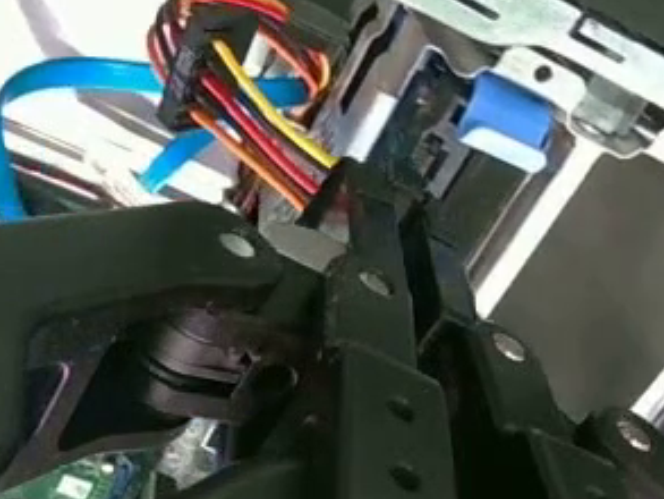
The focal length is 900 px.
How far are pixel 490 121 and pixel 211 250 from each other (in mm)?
79

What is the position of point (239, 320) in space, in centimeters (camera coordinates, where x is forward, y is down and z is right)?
(10.7, 0.9, -1.1)

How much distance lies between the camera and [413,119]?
0.585 feet

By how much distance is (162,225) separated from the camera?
106mm

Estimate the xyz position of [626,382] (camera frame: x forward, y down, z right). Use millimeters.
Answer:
(214, 32, 70)

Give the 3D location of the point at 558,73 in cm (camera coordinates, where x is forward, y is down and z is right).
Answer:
(16.4, -3.2, 4.1)

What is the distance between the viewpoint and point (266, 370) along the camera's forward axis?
11.2cm

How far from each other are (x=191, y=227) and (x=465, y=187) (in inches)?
3.30

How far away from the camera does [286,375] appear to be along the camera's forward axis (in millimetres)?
114

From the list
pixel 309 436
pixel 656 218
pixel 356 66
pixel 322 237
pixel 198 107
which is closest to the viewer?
pixel 309 436

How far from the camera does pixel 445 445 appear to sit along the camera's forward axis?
0.089m

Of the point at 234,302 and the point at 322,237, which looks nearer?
the point at 234,302

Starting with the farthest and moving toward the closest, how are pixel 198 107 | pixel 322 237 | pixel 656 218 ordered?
pixel 656 218 > pixel 198 107 > pixel 322 237

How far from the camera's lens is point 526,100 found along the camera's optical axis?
16.9 cm

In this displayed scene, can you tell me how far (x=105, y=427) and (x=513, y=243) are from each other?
107 mm

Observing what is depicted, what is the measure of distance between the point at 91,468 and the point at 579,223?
233mm

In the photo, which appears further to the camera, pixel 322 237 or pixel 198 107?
pixel 198 107

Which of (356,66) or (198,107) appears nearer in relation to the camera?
(198,107)

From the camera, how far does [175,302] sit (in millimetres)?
100

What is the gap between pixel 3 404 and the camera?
7.1 cm

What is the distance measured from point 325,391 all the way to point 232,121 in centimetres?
8.3

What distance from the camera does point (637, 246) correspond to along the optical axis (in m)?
0.245
